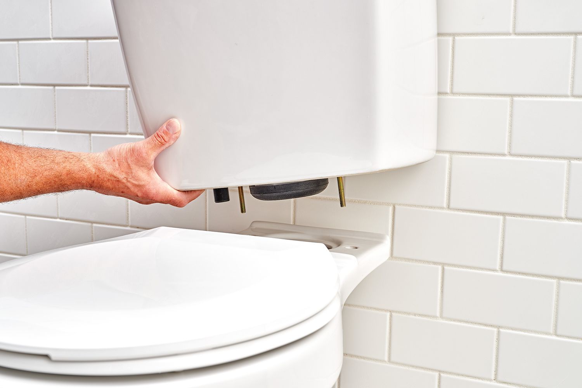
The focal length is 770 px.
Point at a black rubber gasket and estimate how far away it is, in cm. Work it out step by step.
Pixel: (288, 189)
Endpoints: (251, 193), (327, 185)
Apparent size = sqrt((327 - 251)**2 + (193 - 185)**2) = 76 px
Actual size ~ 10.0 cm
Distance from the camera = focal length * actual size / apparent size = 770 * 10.0 / 76 = 101.3 cm
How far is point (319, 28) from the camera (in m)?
0.871
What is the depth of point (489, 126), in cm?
107.0
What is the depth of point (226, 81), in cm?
90.5
